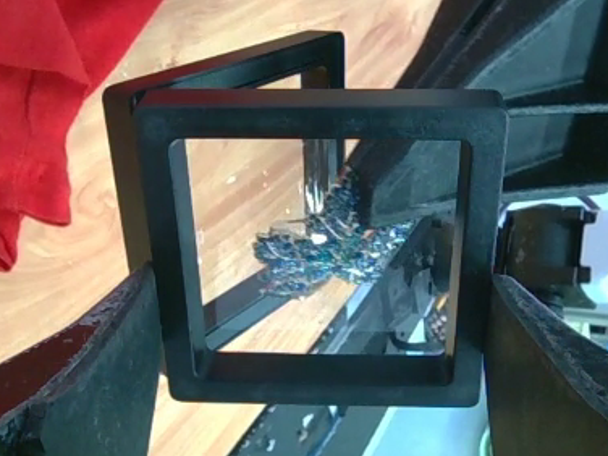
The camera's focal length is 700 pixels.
Camera-to-glittery brooch at pixel (332, 240) range? -> 14.6 cm
More than 60 cm between the camera and the spot at pixel (86, 240)? (Y/N) -> N
Determine whether the black square display case at pixel (324, 380) is located at a distance greater than 19 cm from the camera. (Y/N) -> N
what's the real distance the spot at pixel (306, 47) to the spot at pixel (371, 191) -> 4.8 cm
What's the depth to the spot at pixel (495, 277)? -> 13.5 cm
